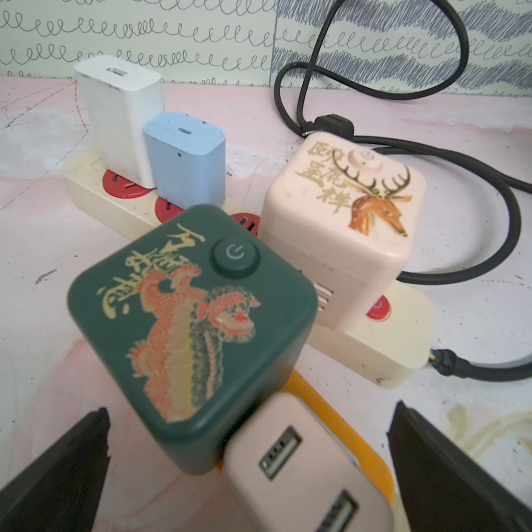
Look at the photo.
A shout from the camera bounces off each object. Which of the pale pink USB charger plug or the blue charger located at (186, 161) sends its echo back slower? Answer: the blue charger
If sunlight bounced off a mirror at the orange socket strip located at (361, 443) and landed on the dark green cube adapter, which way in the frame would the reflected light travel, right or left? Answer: left
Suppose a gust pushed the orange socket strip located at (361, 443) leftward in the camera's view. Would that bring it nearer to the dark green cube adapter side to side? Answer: yes
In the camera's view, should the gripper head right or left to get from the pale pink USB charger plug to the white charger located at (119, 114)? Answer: left
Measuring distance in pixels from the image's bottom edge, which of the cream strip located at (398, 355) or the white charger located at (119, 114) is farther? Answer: the white charger
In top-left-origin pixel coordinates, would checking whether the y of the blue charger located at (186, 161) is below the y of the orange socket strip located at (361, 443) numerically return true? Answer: yes
